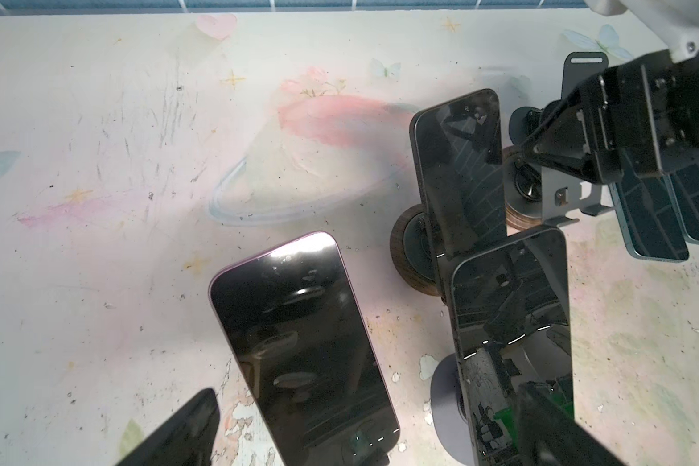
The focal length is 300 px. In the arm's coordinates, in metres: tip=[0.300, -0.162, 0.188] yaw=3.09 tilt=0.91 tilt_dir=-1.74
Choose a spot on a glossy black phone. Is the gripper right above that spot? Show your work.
Glossy black phone: at (285, 304)
Spot straight below the gripper: (339, 389)
Error right in the picture ≈ -0.033 m
Error up in the picture ≈ 0.039 m
Picture right, in the arm's axes = (cos(yaw), sin(yaw)) = (cos(3.09), sin(3.09)) = (-0.999, 0.052)
Picture up, in the arm's axes = (-sin(yaw), cos(yaw)) = (-0.052, -0.999)
Move = error right × picture right + error up × picture up = -0.033 × (-0.999, 0.052) + 0.039 × (-0.052, -0.999) = (0.031, -0.041) m
New position = tip + move = (0.300, -0.162) + (0.031, -0.041) = (0.331, -0.203) m
Length of the move = √(0.031² + (-0.041)²) = 0.051 m
Lined up (within 0.02 m)? 0.051 ≥ 0.02, so no
